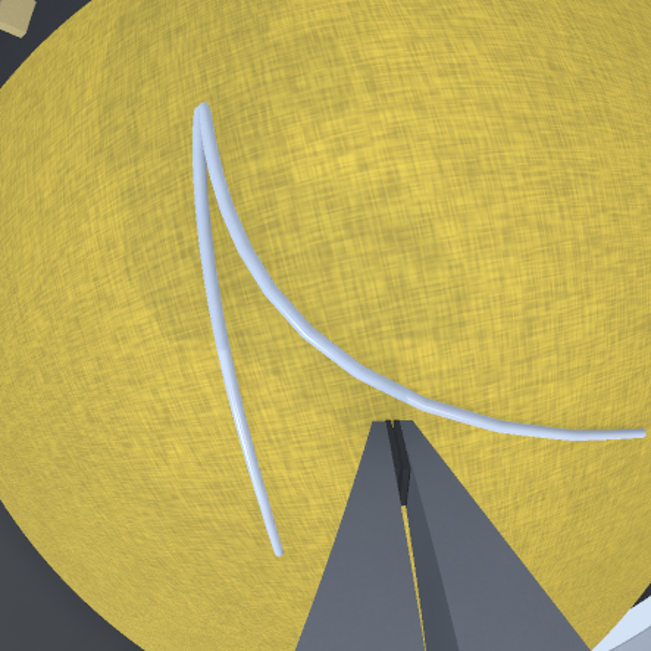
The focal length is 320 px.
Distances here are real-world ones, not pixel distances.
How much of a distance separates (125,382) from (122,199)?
8.0 cm

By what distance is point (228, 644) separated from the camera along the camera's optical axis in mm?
192

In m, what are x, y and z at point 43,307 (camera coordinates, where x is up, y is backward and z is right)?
(0.012, -0.123, -0.150)

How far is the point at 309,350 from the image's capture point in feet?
0.367

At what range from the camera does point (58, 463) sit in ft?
0.492

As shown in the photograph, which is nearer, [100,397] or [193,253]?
[193,253]

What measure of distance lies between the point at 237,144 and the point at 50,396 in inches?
6.68

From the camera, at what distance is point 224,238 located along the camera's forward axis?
0.348 feet

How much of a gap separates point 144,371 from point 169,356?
1.7 cm

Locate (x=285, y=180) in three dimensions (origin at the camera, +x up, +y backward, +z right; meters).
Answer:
(0.049, -0.100, -0.014)

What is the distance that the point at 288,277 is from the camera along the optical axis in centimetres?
10.7

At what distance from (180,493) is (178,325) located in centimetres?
9.0

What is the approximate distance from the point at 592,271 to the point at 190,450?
0.188m

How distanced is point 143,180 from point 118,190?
1.4cm

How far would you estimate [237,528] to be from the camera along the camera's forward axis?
138 millimetres

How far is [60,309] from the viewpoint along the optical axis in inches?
4.78

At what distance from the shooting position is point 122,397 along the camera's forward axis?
0.127 metres

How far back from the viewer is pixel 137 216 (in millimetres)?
107

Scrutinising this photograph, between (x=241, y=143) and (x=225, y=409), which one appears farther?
(x=225, y=409)

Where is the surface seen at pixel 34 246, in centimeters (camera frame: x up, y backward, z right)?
(4.4, -11.6, -15.5)
